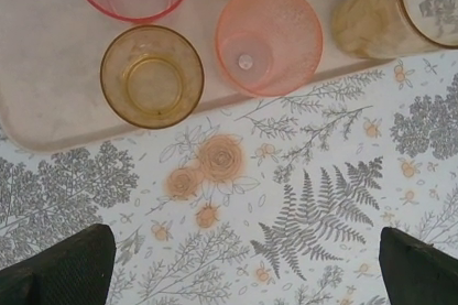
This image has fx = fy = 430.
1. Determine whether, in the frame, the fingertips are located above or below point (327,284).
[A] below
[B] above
B
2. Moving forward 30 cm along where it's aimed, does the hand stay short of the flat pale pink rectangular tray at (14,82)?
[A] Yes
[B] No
B
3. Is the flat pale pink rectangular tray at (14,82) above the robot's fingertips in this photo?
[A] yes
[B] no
A
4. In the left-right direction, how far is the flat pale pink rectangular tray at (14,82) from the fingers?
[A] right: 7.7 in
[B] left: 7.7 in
B
